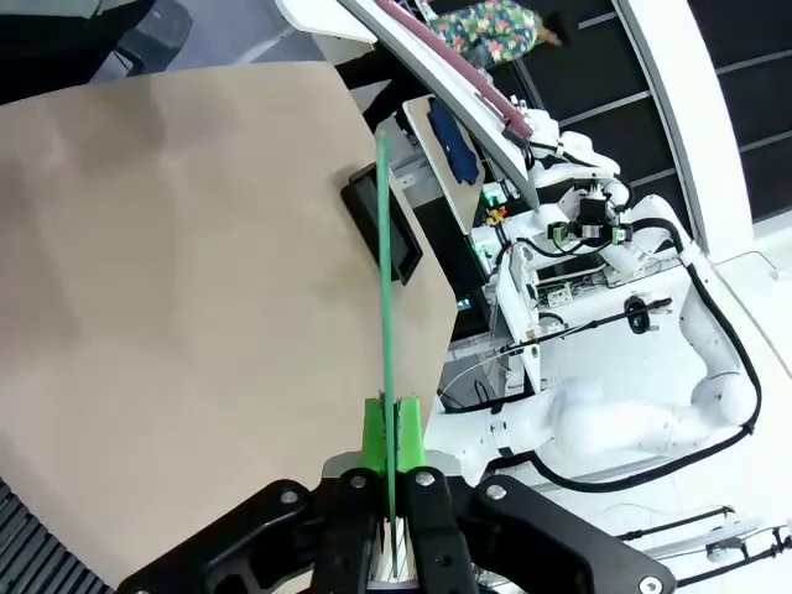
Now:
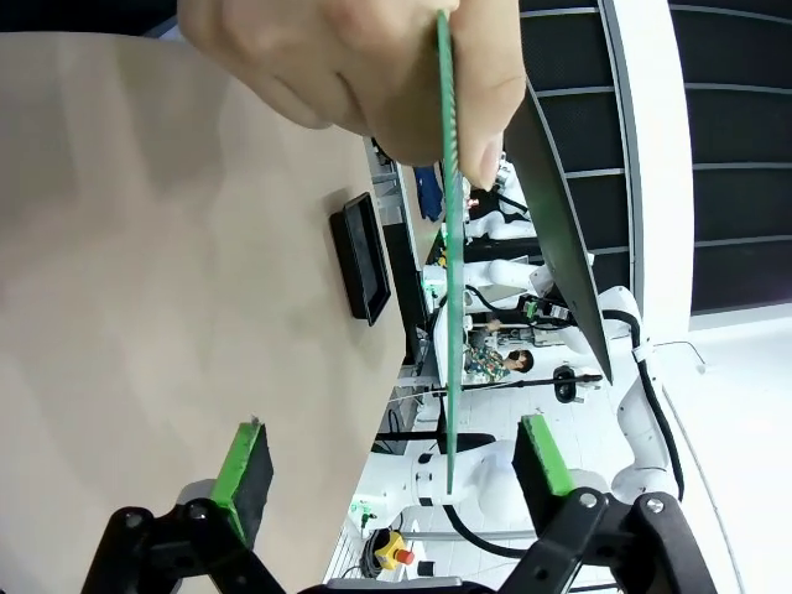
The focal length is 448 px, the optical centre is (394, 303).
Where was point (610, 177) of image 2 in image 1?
[638, 103]
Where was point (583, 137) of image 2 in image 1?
[602, 70]
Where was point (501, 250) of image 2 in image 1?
[546, 196]
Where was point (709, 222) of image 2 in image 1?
[747, 122]
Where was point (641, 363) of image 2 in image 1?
[689, 267]
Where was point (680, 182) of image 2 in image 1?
[707, 91]
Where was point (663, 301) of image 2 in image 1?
[723, 214]
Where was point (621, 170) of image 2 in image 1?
[647, 92]
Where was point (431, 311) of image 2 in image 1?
[489, 272]
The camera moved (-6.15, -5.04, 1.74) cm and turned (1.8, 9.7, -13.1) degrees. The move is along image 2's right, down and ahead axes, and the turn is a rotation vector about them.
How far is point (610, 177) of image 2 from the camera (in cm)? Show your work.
Match in image 1: (638, 103)
Lens distortion: too large to triangulate
Estimated depth ≈ 417.5 cm
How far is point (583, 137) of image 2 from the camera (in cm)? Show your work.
Match in image 1: (602, 70)
Lens distortion: too large to triangulate
Estimated depth ≈ 407.4 cm
